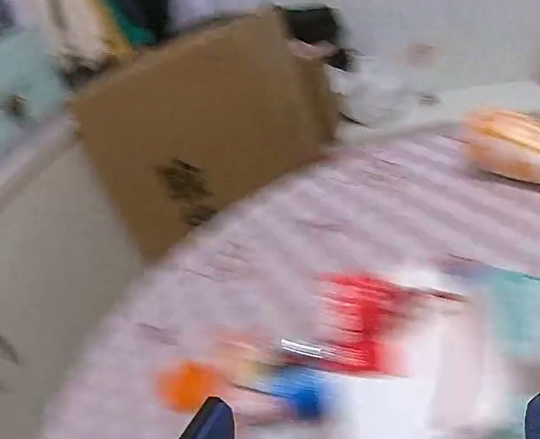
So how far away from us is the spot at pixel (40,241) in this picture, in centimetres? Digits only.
87.7
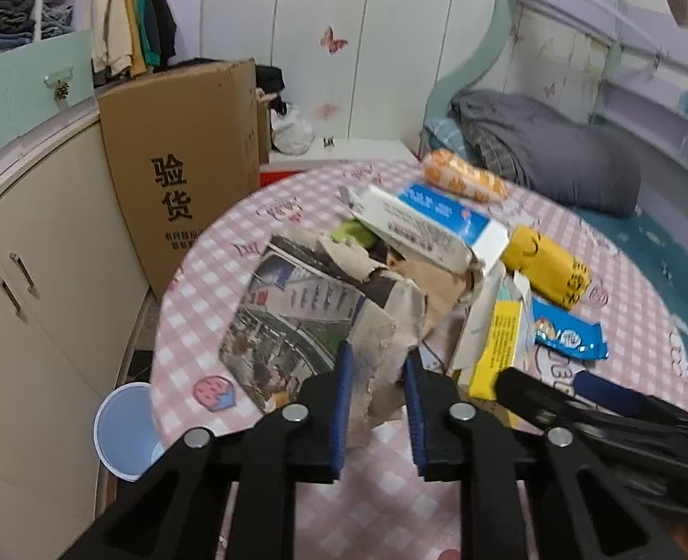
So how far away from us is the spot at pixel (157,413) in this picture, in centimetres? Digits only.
17.6
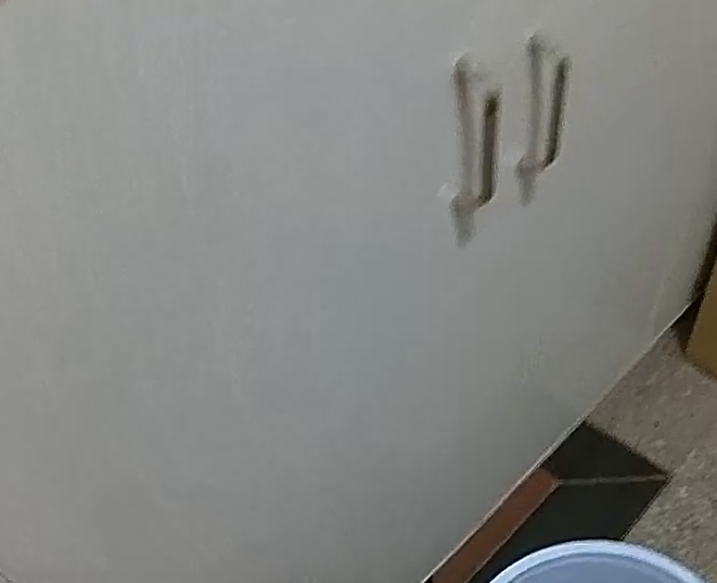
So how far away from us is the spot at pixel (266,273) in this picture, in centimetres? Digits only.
34.6
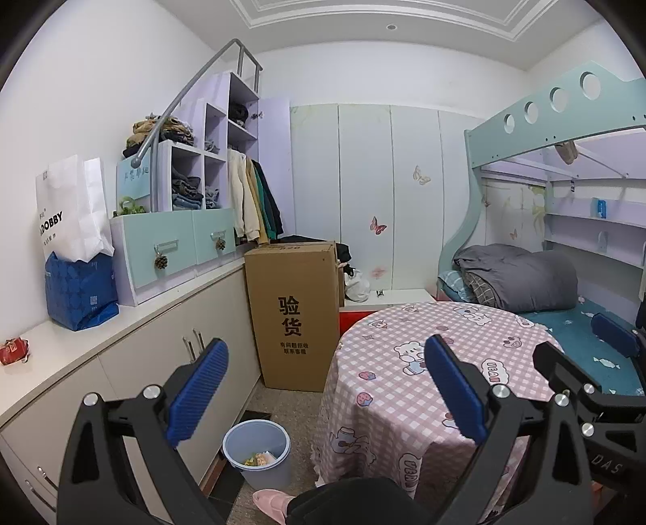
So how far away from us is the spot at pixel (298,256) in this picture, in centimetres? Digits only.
116.4
